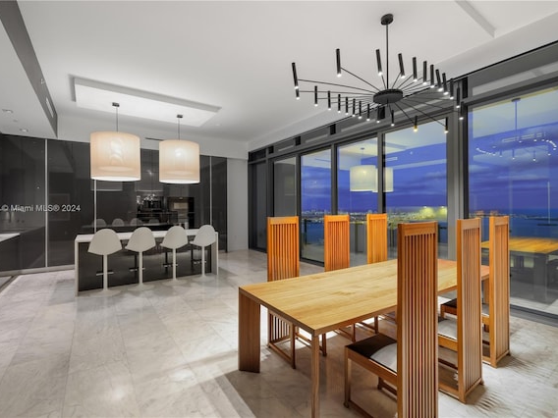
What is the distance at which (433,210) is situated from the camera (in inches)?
160

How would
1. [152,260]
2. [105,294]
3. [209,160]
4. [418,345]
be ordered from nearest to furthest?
[418,345]
[105,294]
[152,260]
[209,160]

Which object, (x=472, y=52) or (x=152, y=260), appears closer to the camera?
(x=472, y=52)

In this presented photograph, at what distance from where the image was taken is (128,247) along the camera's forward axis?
4.27 meters

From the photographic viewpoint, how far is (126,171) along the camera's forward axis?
393cm

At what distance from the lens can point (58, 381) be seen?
2038mm

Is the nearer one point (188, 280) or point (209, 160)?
point (188, 280)

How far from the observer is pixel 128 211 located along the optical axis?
246 inches

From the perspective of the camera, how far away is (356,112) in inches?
192

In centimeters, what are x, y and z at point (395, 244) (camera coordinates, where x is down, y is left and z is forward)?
(58, -186, 459)

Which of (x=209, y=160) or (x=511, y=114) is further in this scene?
(x=209, y=160)

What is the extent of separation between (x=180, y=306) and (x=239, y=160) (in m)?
5.34

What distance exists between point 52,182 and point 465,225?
687 centimetres

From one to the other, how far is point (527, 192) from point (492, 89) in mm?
1274

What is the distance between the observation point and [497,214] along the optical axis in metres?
3.50

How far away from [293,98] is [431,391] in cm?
438

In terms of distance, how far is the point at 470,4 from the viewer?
2624 millimetres

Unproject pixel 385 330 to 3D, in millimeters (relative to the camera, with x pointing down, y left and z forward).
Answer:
(1291, -1128, 3028)

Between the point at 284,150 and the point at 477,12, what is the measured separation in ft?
14.9

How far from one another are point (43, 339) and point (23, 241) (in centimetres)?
359

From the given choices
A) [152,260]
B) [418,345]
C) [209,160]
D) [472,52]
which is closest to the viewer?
[418,345]

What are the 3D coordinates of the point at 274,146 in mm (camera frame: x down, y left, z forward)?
(-1628, 129, 7321)

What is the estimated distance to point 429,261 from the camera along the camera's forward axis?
154cm
